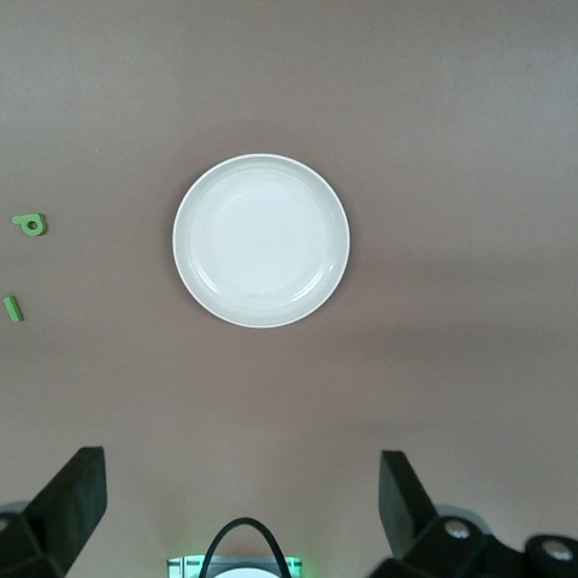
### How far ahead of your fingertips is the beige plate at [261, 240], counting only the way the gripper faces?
392 millimeters from the fingertips.

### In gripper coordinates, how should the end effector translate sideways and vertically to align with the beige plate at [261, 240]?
It's 4 millimeters to the left and 74 millimeters up in the gripper's frame.

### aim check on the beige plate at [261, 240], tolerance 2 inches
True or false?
false

